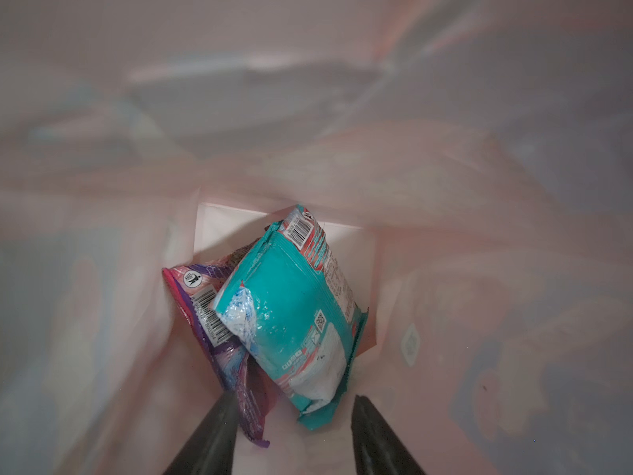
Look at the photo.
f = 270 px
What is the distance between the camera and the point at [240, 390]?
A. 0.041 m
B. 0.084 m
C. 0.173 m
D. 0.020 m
C. 0.173 m
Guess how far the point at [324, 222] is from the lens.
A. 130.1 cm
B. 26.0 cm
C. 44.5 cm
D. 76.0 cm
B. 26.0 cm
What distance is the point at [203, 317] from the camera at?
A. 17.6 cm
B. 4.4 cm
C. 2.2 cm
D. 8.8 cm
A. 17.6 cm
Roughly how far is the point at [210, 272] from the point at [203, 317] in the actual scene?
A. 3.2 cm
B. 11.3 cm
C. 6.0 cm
A. 3.2 cm
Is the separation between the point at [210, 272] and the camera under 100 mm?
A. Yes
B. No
B. No
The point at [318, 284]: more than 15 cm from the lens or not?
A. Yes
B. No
A. Yes
